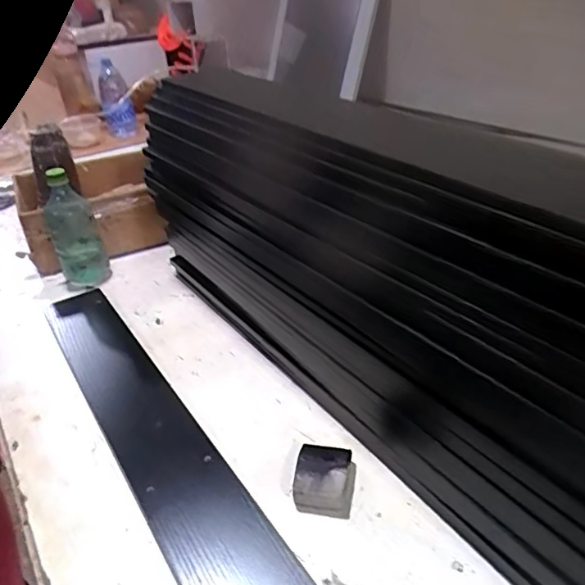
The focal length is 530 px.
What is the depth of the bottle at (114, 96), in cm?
173.1
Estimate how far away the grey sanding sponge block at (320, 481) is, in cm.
55.9
